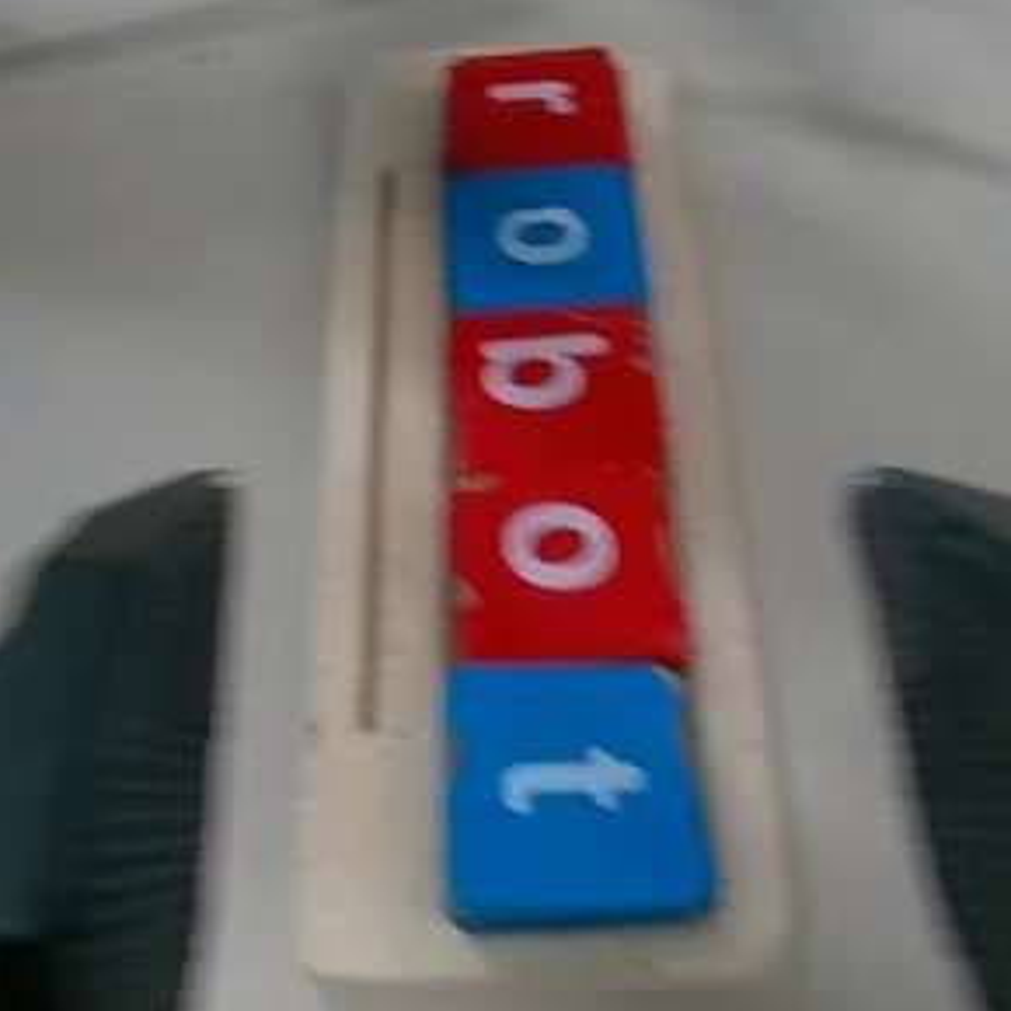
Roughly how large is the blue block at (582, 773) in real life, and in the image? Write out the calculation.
Real size ≈ 3.2 cm
Edges: (582, 667), (582, 925)
Size in pixels = 925 − 667 = 258 px
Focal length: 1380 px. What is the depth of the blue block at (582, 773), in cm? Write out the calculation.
Depth = focal length × real size ÷ size in pixels = 1380 × 3.2 ÷ 258 = 17.1 cm
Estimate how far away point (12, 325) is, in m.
0.240
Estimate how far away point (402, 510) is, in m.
0.207
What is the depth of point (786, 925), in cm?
16.9
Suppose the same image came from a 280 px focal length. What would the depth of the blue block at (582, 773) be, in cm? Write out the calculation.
Depth = focal length × real size ÷ size in pixels = 280 × 3.2 ÷ 258 = 3.5 cm
